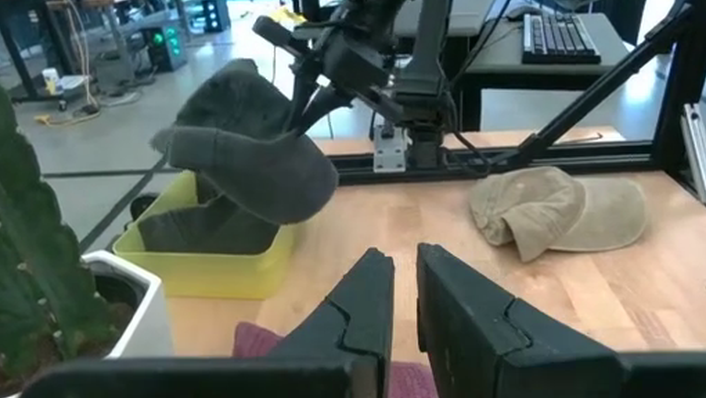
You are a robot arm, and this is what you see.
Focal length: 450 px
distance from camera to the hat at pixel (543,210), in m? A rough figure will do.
0.53 metres.
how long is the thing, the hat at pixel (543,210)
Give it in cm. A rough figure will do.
21 centimetres.
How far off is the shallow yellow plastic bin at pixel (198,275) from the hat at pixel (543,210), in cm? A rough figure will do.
40 centimetres.
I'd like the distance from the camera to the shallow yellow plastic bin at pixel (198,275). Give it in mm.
487 millimetres.
